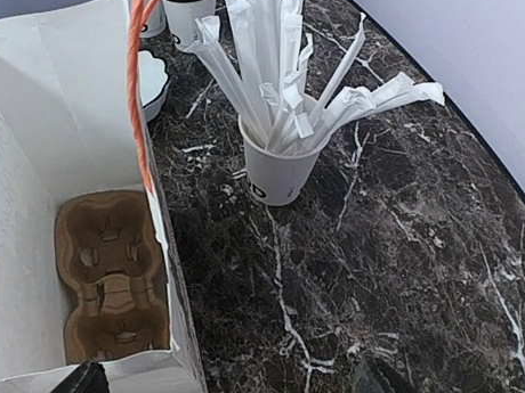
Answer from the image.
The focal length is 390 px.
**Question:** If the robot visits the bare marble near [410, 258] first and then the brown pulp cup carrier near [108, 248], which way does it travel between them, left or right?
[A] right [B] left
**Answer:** [B] left

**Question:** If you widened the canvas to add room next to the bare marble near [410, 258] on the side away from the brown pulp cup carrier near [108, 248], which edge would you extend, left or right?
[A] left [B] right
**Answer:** [B] right

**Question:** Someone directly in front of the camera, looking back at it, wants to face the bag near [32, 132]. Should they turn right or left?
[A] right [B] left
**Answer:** [A] right

